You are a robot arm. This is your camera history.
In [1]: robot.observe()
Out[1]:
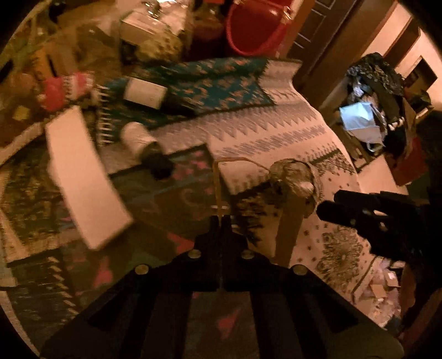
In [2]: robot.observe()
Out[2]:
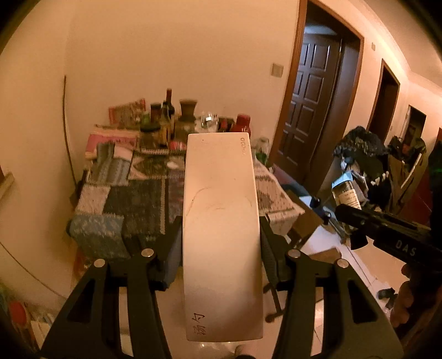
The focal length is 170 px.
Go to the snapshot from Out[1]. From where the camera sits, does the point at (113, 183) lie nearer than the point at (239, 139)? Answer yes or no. yes
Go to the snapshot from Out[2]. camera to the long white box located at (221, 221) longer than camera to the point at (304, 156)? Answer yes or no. no
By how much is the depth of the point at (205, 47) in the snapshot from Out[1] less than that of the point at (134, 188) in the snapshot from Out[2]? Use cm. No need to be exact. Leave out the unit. 32
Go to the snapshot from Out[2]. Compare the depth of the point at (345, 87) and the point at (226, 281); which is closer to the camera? point at (226, 281)
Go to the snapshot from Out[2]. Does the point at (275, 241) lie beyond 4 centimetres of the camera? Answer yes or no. yes
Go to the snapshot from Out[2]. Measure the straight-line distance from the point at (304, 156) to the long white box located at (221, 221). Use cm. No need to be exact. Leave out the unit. 212
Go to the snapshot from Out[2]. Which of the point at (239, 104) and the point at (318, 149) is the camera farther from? point at (318, 149)
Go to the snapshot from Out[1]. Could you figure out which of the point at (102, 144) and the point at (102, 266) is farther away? point at (102, 144)
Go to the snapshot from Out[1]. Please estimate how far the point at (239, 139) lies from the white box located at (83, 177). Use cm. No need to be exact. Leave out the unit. 18
